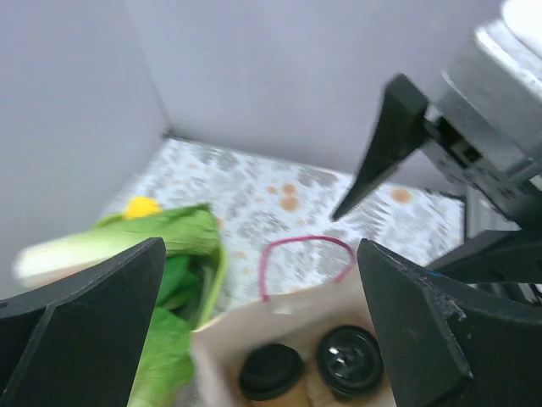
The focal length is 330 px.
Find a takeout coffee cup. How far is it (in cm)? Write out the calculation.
Position in the image: (272, 377)
Edge pixels: (240, 375), (304, 375)
Span in pixels = 304 − 240 = 64 px
True span ≈ 8.2 cm
Distance from the camera = focal length × true span / span in pixels = 330 × 8.2 / 64 = 42.3 cm
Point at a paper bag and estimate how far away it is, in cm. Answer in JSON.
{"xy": [296, 318], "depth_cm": 39.4}
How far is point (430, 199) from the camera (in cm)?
69.7
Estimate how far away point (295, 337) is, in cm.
47.3
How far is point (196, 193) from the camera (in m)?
0.748
